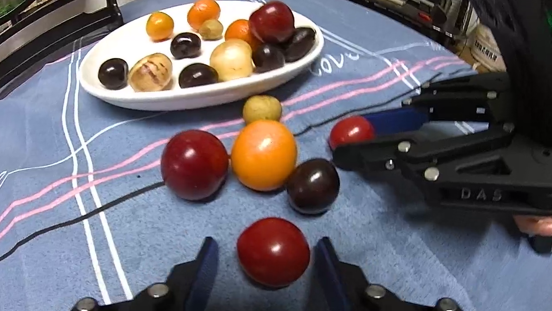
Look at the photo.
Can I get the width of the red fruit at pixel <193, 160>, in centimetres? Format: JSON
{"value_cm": 3.6}
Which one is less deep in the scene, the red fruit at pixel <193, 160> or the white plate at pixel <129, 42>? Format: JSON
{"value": "red fruit"}
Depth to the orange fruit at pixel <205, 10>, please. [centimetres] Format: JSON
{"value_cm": 25.8}
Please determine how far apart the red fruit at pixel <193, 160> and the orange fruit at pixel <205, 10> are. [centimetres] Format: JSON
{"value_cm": 24.1}
